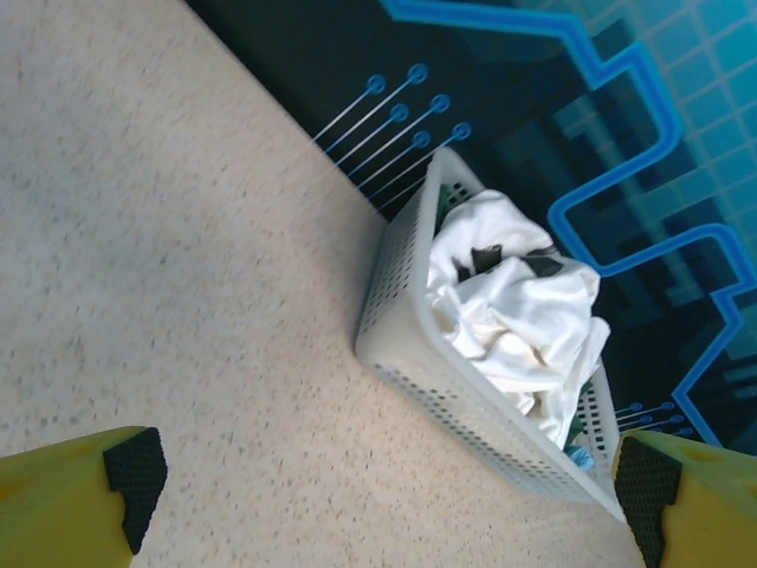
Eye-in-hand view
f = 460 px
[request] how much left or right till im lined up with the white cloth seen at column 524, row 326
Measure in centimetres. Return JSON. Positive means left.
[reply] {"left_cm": -12.0}
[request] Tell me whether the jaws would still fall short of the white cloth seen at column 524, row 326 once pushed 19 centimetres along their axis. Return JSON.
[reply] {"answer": true}
